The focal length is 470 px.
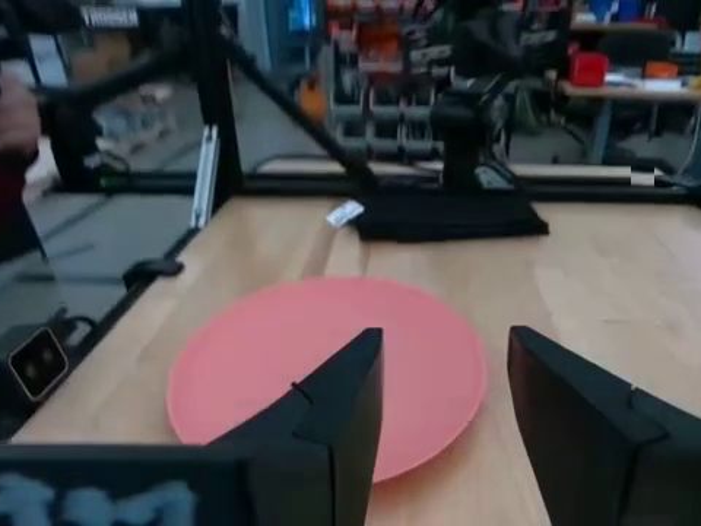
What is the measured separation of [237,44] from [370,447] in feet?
2.241

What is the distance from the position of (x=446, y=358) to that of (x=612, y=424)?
0.330m

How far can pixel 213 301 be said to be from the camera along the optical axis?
49.7 cm

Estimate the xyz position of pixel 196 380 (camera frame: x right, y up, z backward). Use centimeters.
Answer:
(-12.2, -9.4, -39.1)

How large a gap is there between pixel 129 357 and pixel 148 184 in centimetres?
42.1

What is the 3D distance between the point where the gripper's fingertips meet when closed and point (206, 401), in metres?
0.308

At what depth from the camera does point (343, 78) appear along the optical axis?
2308 millimetres

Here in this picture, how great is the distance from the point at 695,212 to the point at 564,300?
1.207 feet

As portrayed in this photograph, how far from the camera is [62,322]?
1.366ft

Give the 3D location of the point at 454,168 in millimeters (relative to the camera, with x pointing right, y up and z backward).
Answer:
(159, 142, -702)

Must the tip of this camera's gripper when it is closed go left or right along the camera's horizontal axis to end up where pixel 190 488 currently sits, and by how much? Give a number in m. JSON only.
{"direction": "left", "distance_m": 0.034}

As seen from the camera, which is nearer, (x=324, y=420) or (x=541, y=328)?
(x=324, y=420)

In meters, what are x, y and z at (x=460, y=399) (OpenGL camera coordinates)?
(0.081, -0.099, -0.336)

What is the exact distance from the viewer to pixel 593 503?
0.064 metres

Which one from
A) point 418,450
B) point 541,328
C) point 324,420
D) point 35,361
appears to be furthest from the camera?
point 541,328

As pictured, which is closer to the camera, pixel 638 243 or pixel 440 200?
pixel 638 243

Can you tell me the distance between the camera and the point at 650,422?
0.192 ft

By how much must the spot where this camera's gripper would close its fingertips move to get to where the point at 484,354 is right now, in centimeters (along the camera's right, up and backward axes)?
(9.6, -6.1, -29.8)

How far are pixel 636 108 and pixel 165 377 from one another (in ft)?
11.742

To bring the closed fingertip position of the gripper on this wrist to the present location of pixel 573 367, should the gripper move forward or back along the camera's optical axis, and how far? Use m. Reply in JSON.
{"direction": "back", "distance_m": 0.030}

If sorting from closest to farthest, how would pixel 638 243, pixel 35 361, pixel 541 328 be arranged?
pixel 35 361 < pixel 541 328 < pixel 638 243

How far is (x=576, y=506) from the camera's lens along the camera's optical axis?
2.76 inches

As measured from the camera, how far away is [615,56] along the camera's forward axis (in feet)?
7.920

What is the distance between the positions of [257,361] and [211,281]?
0.158 meters

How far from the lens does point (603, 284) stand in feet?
1.624

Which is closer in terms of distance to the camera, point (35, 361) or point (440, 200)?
point (35, 361)

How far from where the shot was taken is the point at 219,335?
0.433 meters
